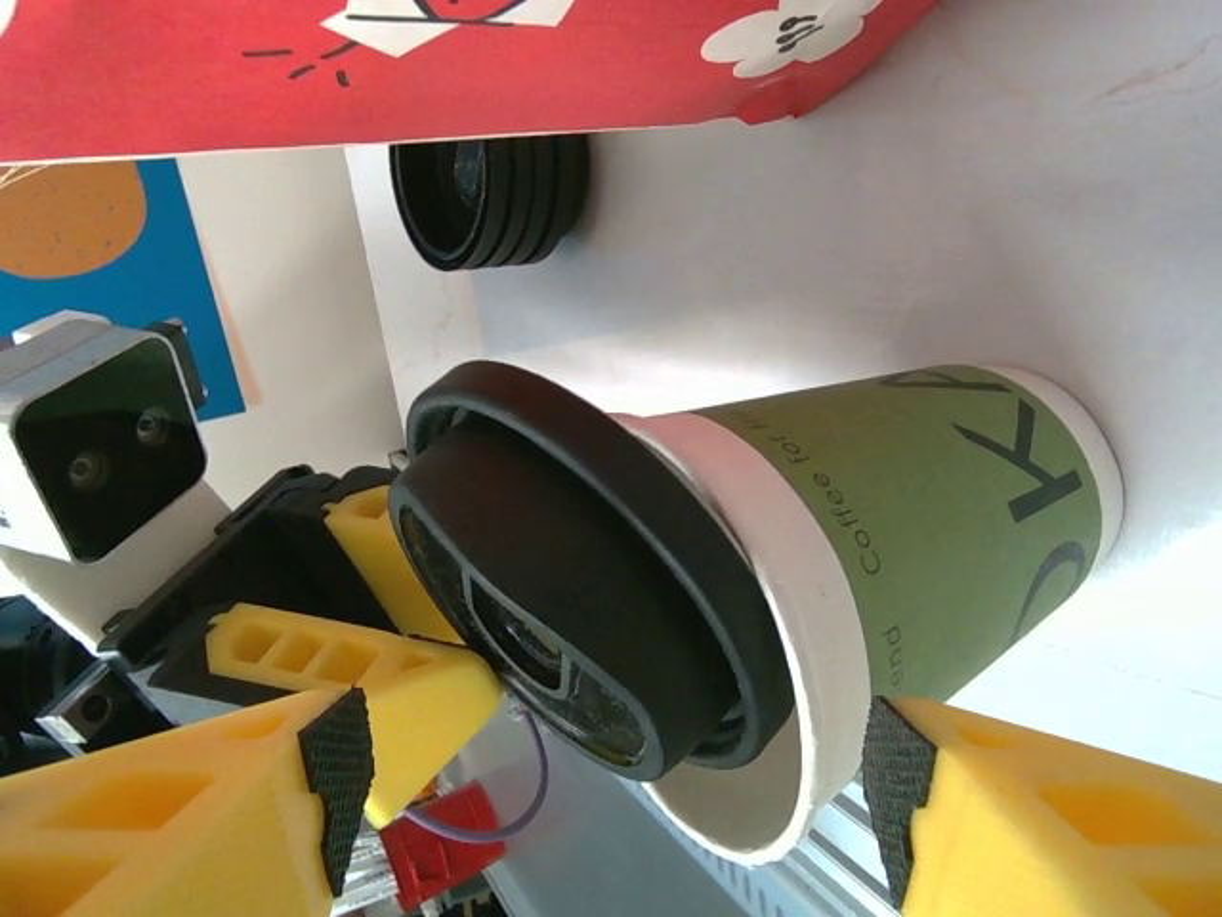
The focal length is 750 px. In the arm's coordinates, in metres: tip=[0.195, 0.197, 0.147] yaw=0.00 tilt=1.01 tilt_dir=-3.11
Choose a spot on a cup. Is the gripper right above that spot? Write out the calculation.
Cup: pixel (917, 516)
Spot straight below the gripper: (807, 633)
Offset right in the picture ≈ -0.007 m (measured parallel to the ground, though from here the point appears right of the landing spot)
Offset up in the picture ≈ 0.006 m
Picture right, in the arm's axes = (cos(yaw), sin(yaw)) = (cos(0.00), sin(0.00)) = (1.000, 0.000)
Picture up, in the arm's axes = (-sin(yaw), cos(yaw)) = (0.000, 1.000)
Move = offset right · picture right + offset up · picture up = -0.007 · (1.000, 0.000) + 0.006 · (0.000, 1.000) = (-0.007, 0.006) m
Goal = tip + move = (0.195, 0.197) + (-0.007, 0.006) = (0.188, 0.203) m
Distance to move = √((-0.007)² + 0.006²) = 0.009 m
Lined up (within 0.02 m)? 0.009 < 0.02, so yes
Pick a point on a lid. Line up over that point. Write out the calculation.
Lid: pixel (573, 574)
Spot straight below the gripper: (807, 633)
Offset right in the picture ≈ -0.020 m
Offset up in the picture ≈ 0.009 m
Picture right, in the arm's axes = (cos(yaw), sin(yaw)) = (cos(0.00), sin(0.00)) = (1.000, 0.000)
Picture up, in the arm's axes = (-sin(yaw), cos(yaw)) = (0.000, 1.000)
Move = offset right · picture right + offset up · picture up = -0.020 · (1.000, 0.000) + 0.009 · (0.000, 1.000) = (-0.020, 0.009) m
Goal = tip + move = (0.195, 0.197) + (-0.020, 0.009) = (0.175, 0.206) m
Distance to move = √((-0.020)² + 0.009²) = 0.022 m
Lined up to begin with (within 0.02 m)? 0.022 ≥ 0.02, so no
